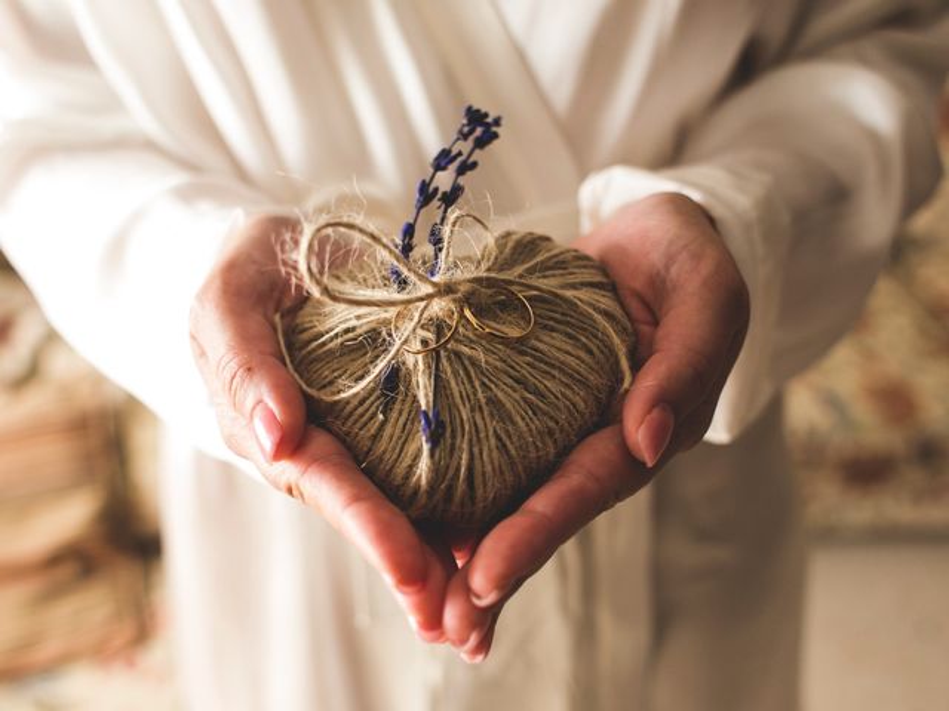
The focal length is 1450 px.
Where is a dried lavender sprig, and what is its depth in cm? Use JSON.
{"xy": [447, 199], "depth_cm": 46.6}
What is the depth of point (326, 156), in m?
0.550
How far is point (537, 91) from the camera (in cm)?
56.7
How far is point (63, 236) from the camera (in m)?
0.540
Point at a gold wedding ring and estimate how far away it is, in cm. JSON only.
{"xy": [498, 331], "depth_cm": 46.6}
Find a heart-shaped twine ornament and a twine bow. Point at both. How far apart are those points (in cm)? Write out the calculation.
Heart-shaped twine ornament: pixel (455, 353), depth ≈ 46.6 cm
Twine bow: pixel (405, 299), depth ≈ 45.1 cm
Gap in the image plane ≈ 2.3 cm
Depth gap = 46.6 − 45.1 = 1.5 cm
Total distance = √(gap in the image plane² + depth gap²) = √(2.3² + 1.5²) = 2.7 cm
